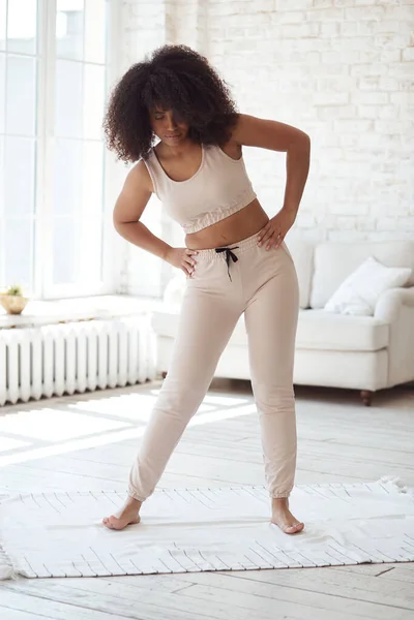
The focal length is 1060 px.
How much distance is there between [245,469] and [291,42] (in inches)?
141

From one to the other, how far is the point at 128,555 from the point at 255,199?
109 centimetres

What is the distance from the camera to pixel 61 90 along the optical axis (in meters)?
6.39

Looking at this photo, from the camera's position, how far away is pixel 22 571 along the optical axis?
2.78 m

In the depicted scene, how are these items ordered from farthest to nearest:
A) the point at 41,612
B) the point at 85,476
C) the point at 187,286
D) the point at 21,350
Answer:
the point at 21,350, the point at 85,476, the point at 187,286, the point at 41,612

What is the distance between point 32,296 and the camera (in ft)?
20.5

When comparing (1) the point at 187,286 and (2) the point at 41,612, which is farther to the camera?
(1) the point at 187,286

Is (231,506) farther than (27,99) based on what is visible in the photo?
No

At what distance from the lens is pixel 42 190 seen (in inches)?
245

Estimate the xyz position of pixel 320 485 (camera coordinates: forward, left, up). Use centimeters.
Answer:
(378, -40, -63)

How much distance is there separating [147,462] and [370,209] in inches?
153

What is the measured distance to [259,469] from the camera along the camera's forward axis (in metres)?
4.10

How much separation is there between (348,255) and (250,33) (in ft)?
5.42

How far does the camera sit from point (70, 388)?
5.90 meters

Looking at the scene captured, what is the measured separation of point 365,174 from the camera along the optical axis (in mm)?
6633

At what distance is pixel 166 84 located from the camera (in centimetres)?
286

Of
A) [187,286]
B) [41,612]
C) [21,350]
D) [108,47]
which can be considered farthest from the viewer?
[108,47]

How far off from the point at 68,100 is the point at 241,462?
3.06 meters

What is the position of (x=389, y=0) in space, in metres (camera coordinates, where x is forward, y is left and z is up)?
(6.46, -1.11, 1.89)

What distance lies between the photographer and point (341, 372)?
5.75m

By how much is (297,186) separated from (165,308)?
3.14 meters

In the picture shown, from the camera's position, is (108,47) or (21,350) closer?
(21,350)

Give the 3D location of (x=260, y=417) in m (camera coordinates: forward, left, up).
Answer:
(3.15, -0.16, -0.32)
